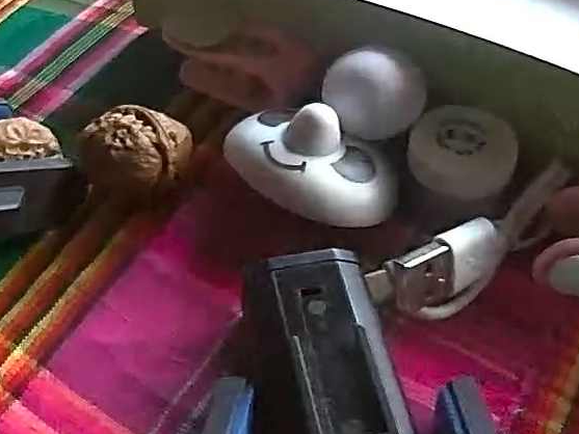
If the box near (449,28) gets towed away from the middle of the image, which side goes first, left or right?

right

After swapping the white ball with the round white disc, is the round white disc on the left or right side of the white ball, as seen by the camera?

left

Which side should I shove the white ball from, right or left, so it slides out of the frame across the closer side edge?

left

